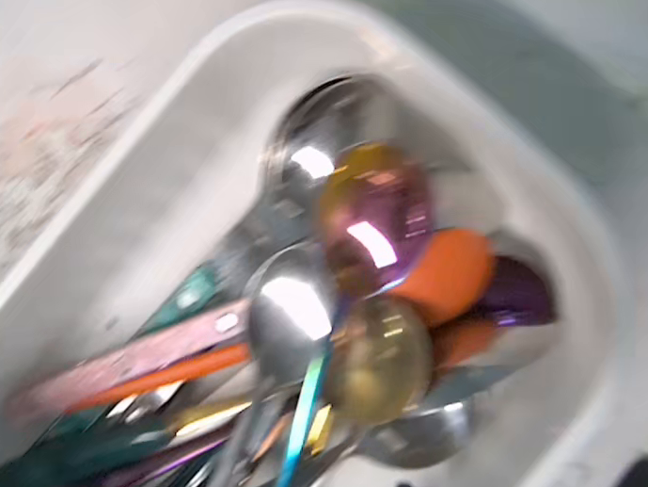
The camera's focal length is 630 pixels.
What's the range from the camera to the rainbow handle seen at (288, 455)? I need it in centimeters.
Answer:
The depth of the rainbow handle seen at (288, 455) is 24.1 cm.
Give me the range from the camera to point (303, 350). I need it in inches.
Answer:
The distance from the camera to point (303, 350) is 9.1 in.
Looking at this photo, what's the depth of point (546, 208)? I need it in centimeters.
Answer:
The distance from the camera to point (546, 208) is 21.8 cm.
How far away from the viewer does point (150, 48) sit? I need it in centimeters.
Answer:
From where the picture was taken, point (150, 48) is about 27.8 cm away.
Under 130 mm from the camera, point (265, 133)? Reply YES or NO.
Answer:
NO.
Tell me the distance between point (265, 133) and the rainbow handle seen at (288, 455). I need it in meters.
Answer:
The real-world distance between point (265, 133) and the rainbow handle seen at (288, 455) is approximately 0.120 m.
